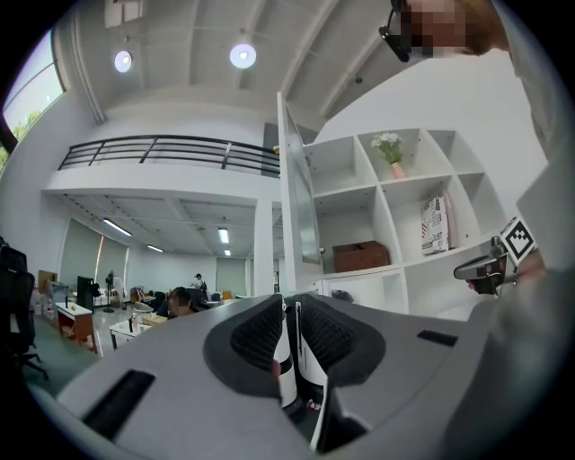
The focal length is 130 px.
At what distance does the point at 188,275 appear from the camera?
459.8 centimetres

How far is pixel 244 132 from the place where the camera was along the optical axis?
8.237 ft

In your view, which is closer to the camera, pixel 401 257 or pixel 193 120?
pixel 401 257

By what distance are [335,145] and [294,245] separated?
67.0cm

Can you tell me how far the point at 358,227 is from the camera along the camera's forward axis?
65.7 cm

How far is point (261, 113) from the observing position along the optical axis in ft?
9.26

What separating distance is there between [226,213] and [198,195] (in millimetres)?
997

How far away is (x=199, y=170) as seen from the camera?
166.9cm

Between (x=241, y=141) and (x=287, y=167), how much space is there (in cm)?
288.7

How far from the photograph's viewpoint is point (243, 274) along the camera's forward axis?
233.80 inches

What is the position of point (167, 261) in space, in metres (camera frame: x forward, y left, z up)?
(4.293, 4.861, -1.353)

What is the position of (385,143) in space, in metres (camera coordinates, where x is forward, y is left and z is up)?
(0.499, -0.460, 0.404)

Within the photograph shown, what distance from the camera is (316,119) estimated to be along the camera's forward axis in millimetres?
3292

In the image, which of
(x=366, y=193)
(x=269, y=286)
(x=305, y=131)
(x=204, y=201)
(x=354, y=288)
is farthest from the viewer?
(x=305, y=131)

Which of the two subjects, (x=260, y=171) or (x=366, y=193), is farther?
(x=260, y=171)

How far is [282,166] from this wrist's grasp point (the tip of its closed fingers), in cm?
22.5

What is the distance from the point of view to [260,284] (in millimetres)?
1572

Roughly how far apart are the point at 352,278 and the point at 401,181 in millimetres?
424

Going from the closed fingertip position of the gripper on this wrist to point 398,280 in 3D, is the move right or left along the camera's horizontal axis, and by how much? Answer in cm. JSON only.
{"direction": "right", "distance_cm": 36.7}

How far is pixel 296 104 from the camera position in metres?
2.97

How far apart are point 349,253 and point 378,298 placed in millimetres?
1000

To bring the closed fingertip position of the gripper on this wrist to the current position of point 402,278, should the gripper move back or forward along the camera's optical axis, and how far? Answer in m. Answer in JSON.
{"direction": "forward", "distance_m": 0.240}

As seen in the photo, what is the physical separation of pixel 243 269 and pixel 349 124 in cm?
633.2

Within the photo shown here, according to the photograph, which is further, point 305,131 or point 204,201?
point 305,131

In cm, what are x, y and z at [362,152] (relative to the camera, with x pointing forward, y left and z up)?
(52.2, -33.3, 34.4)

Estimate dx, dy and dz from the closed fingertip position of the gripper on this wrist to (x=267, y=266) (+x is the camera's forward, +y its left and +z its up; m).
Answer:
(1.567, 0.281, -0.433)

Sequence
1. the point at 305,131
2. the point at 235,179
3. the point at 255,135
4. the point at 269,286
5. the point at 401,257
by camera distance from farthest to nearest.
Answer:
the point at 305,131
the point at 255,135
the point at 235,179
the point at 269,286
the point at 401,257
